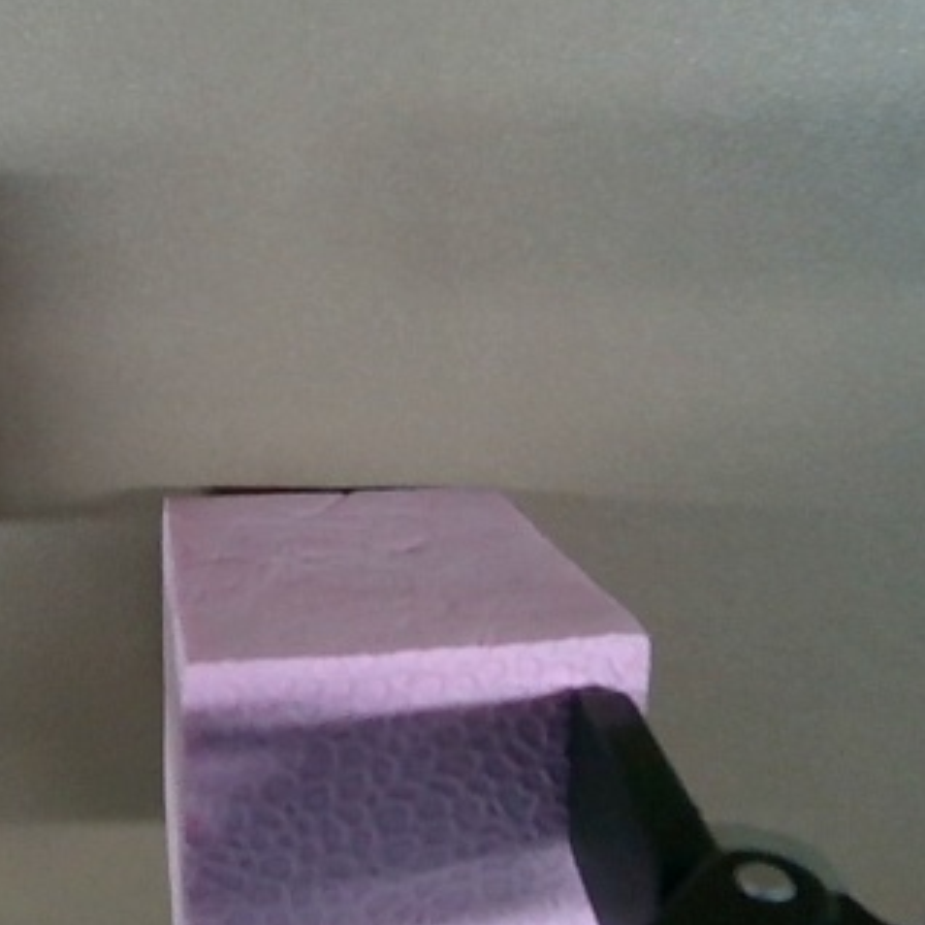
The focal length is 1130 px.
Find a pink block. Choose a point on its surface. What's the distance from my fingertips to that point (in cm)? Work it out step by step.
Where the fingertips would meet: pixel (240, 747), depth ≈ 16.4 cm
Pink block: pixel (376, 650), depth ≈ 14.2 cm
Forward = object depth − fingertip depth = 14.2 − 16.4 = -2.2 cm
Right of the fingertips ≈ 1.9 cm
Down from the fingertips ≈ -2.1 cm
Distance = √(forward² + right² + down²) = √((-2.2)² + 1.9² + (-2.1)²) = 3.6 cm
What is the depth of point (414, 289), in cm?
19.5
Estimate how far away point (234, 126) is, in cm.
19.0
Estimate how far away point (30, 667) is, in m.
0.210
